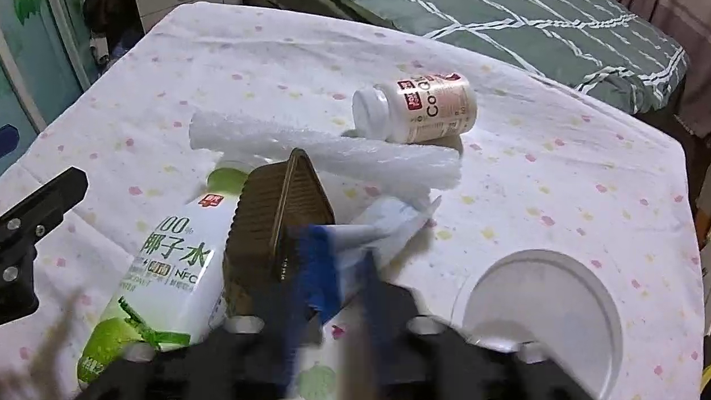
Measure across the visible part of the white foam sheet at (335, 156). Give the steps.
True size ≈ 14.9 cm
Opposite edges: (189, 133), (460, 177)
Apparent size = sqrt((460 - 189)^2 + (177 - 133)^2) = 275 px
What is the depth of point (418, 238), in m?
0.204
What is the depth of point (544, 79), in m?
0.284
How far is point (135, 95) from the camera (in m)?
0.300
